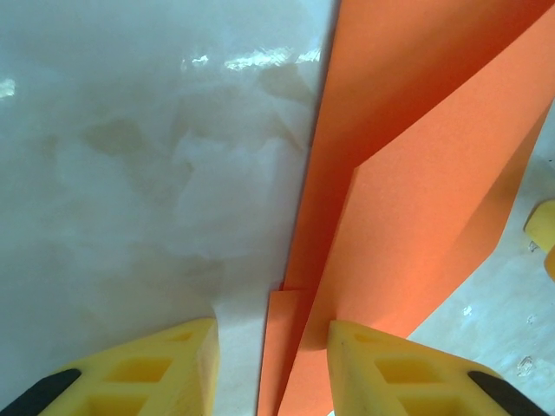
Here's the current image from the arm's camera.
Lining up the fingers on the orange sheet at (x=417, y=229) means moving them 1.7 inches to the right and 0.9 inches up.
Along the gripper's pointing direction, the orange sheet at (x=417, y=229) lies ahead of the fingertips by 0.8 inches.
